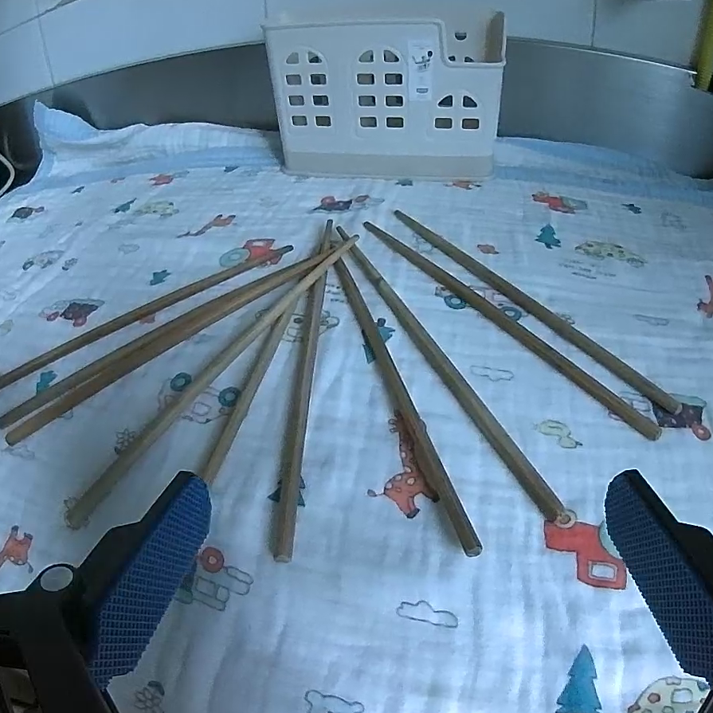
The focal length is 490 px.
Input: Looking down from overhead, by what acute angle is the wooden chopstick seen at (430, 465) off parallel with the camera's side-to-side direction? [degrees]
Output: 74
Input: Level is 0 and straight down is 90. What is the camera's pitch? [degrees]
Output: 46
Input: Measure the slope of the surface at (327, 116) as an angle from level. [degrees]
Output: 88
